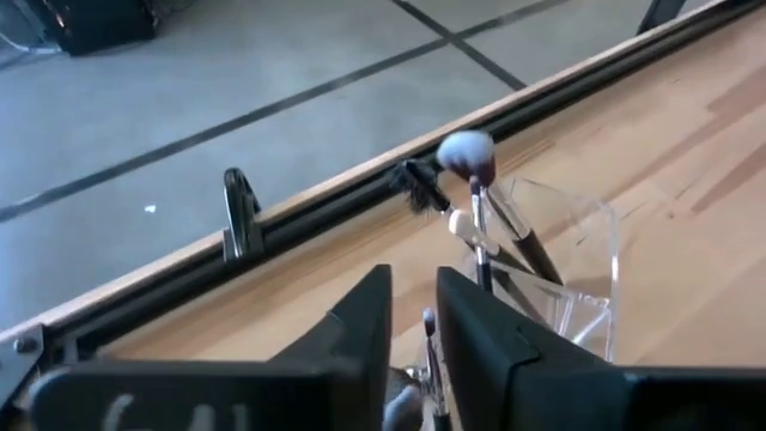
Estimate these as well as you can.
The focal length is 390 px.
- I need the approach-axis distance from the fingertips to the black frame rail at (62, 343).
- 9cm
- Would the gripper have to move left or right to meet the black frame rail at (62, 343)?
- left
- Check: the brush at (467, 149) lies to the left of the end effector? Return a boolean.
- false
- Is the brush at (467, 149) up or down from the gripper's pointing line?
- up
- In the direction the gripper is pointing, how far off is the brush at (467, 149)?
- 7cm
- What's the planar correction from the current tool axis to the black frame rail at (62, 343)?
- left by 20cm / down by 9cm
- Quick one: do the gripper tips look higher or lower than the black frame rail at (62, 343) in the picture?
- higher
